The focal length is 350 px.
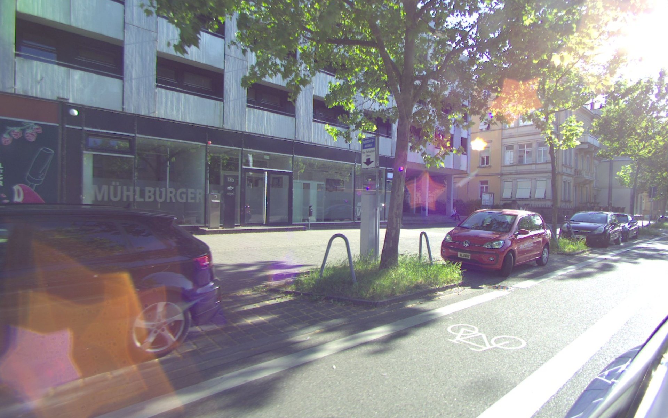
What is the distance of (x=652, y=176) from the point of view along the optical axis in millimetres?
30826

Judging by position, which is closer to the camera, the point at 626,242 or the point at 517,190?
the point at 626,242

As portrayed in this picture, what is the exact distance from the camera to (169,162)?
1675 centimetres

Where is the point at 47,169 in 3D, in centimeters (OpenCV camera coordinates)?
(-832, -100, 1020)

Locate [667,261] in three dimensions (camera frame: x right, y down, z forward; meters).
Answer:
(9.93, 1.60, 10.16)

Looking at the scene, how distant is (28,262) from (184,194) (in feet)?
34.0

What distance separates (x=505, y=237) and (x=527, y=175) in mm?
35714

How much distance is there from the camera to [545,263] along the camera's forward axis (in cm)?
943

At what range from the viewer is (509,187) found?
4001 centimetres

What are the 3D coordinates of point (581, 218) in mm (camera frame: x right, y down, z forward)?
(11143, 588, 15258)

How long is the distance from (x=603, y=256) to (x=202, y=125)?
14.6m

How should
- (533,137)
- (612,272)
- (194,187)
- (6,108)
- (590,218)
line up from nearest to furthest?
(612,272), (6,108), (194,187), (590,218), (533,137)

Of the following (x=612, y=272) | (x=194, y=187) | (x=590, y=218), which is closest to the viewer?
(x=612, y=272)

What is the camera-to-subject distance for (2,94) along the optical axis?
954cm

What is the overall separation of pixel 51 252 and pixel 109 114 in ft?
32.3

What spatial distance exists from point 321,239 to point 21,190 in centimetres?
910

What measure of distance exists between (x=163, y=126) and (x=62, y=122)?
286cm

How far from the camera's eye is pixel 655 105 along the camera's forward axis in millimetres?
21096

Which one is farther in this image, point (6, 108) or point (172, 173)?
point (172, 173)

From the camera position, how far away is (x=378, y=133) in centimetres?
810

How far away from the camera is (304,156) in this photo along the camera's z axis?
1648cm

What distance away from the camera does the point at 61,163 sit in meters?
10.4
